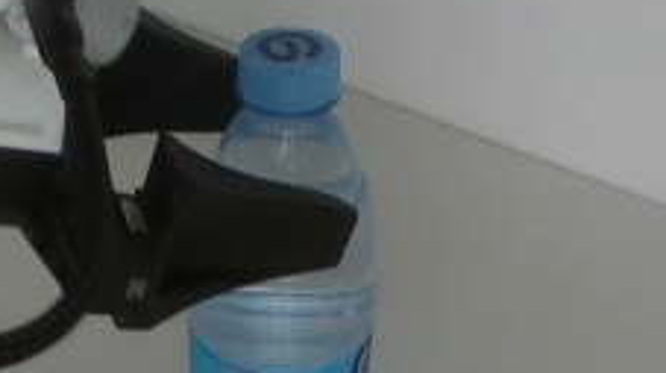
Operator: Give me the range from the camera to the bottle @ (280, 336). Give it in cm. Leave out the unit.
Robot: 44.5
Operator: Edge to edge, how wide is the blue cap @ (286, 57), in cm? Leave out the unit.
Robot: 3.0
